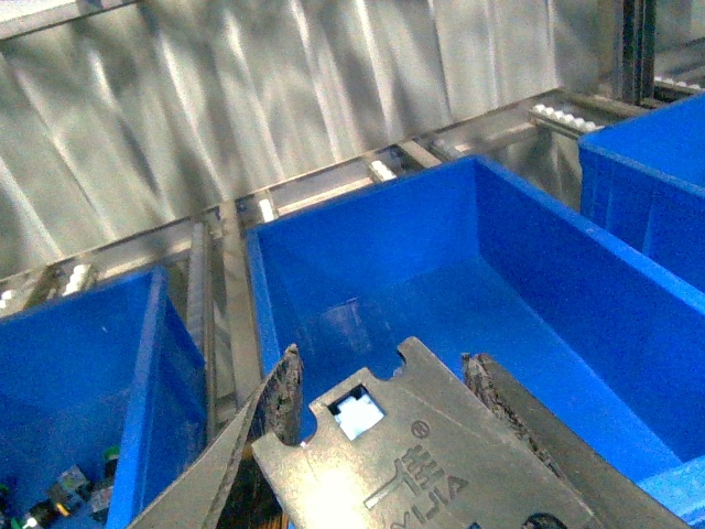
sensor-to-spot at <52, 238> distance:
109 cm
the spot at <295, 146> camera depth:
114 cm
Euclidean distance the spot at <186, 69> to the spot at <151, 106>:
12 cm
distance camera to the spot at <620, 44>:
95 cm
